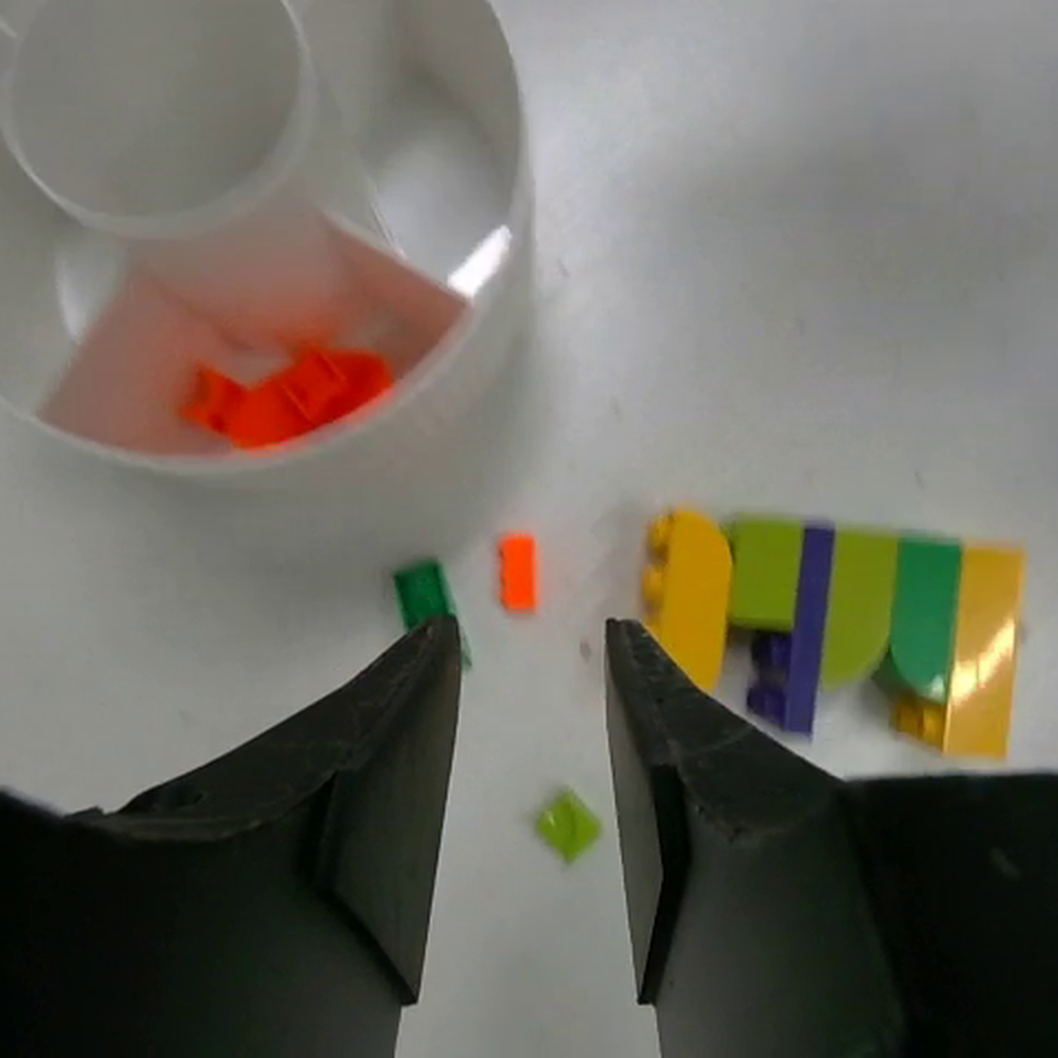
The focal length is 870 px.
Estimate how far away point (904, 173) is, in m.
0.292
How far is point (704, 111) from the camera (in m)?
0.293
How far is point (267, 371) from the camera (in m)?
0.256
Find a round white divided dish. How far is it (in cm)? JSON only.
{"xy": [27, 292], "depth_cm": 23.4}
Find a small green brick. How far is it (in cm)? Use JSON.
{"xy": [569, 827], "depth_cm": 27.1}
